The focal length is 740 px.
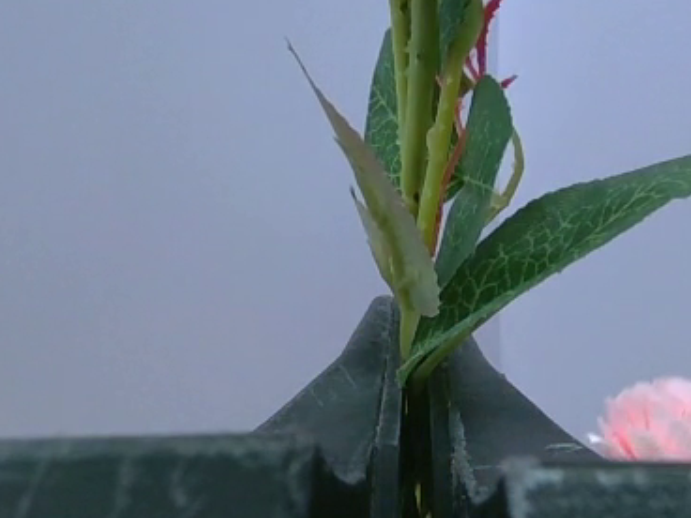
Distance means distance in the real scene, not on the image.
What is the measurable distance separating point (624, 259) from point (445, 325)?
45.4 cm

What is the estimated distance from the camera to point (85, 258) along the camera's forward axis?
0.541 m

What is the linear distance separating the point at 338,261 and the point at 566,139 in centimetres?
20.6

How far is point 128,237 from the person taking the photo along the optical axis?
549mm

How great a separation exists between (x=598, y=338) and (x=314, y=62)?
30.6 centimetres

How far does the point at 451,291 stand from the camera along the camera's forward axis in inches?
4.15

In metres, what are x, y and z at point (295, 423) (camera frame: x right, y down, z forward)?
(-0.005, 0.019, 0.086)

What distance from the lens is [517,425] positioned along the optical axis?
0.271 ft

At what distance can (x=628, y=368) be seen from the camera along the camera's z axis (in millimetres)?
513

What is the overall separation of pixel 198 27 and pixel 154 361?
9.79 inches

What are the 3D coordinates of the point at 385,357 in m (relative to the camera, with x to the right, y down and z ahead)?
(0.006, 0.014, 0.108)

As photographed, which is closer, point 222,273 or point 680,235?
point 680,235

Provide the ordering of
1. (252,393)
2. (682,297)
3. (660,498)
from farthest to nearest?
1. (252,393)
2. (682,297)
3. (660,498)

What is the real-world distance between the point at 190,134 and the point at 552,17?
30.0 cm

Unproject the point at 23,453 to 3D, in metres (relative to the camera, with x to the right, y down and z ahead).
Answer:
(-0.015, 0.009, 0.036)

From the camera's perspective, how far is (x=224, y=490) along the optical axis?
0.111ft

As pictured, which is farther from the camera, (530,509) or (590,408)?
(590,408)

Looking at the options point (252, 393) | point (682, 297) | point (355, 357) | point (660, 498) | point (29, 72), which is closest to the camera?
point (660, 498)

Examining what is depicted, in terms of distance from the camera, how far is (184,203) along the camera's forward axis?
56.0 cm

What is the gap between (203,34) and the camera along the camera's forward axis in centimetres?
55.7

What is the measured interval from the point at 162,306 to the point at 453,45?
48.3 centimetres

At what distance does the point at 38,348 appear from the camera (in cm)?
53.6

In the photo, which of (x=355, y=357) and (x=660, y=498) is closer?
(x=660, y=498)
